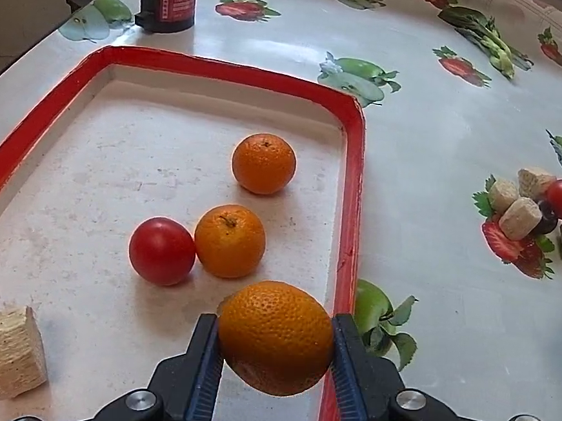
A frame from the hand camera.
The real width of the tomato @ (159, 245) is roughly 3.1 cm.
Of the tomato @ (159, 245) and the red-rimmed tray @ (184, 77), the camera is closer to the tomato.
